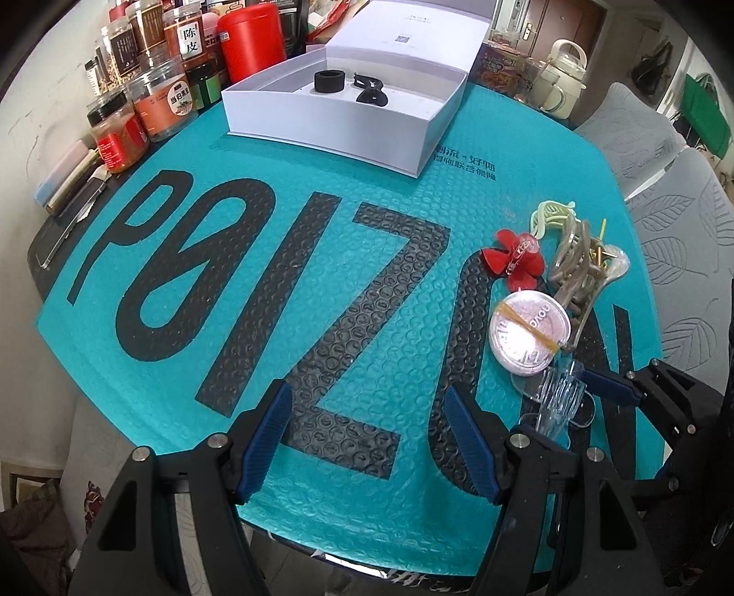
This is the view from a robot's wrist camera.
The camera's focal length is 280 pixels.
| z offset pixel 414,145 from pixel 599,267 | 5.8 cm |
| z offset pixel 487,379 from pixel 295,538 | 4.7 cm |
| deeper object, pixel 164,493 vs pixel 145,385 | Pixel 145,385 |
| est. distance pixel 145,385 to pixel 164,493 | 10.8 cm |
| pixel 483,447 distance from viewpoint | 7.3 cm |
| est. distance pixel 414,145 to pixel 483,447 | 21.2 cm |
